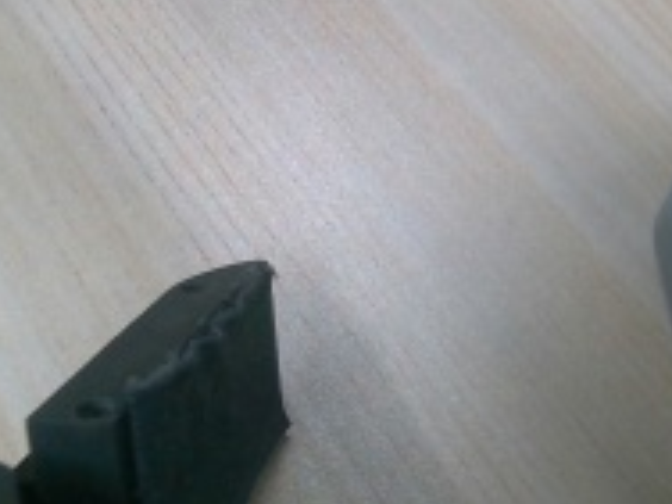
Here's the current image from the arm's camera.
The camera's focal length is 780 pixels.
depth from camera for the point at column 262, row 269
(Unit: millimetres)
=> ~83 millimetres
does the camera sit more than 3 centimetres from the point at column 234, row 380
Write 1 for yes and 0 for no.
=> 1
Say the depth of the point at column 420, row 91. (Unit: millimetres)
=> ~134 millimetres
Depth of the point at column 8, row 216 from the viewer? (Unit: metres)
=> ~0.125 metres
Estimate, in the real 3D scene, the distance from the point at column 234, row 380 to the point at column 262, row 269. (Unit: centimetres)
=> ~1.4 centimetres
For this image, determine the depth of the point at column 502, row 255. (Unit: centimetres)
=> ~11.8 centimetres
